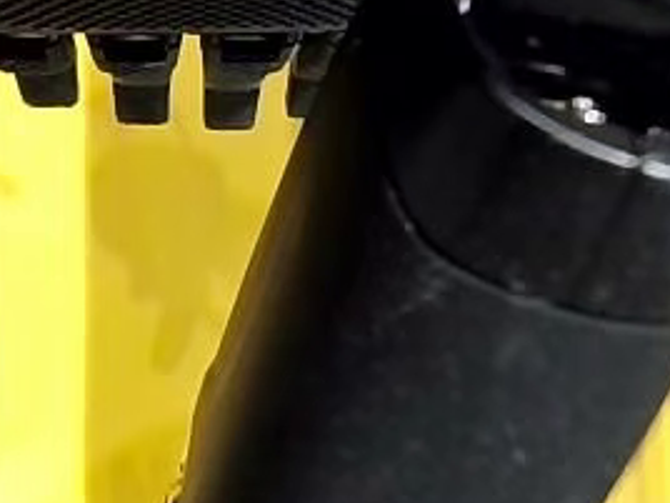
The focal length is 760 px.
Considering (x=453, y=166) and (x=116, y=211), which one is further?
(x=116, y=211)

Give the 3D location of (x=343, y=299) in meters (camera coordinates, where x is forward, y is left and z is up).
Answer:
(0.065, -0.001, -0.004)

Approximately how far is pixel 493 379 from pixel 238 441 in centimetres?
2.5

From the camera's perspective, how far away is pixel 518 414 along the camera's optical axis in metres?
0.068

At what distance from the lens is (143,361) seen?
1.688 feet

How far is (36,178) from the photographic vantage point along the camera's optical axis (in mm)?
459

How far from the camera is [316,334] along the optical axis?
0.068 m

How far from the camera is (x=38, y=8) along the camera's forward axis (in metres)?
0.079

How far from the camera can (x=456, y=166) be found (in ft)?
0.193

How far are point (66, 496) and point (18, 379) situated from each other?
8.4 centimetres

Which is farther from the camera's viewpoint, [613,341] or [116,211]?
[116,211]

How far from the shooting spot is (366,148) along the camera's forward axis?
0.200 feet

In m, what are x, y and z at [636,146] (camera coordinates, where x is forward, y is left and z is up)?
(0.058, -0.021, 0.008)

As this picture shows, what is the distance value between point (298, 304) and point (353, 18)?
0.083ft

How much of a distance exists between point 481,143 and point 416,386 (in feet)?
0.072

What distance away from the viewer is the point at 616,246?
0.060m

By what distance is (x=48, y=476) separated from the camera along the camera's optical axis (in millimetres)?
469

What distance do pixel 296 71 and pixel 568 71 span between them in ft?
0.293

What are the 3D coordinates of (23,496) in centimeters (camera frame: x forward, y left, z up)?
(45.7, 18.8, -15.0)

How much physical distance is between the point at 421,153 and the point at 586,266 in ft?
0.047
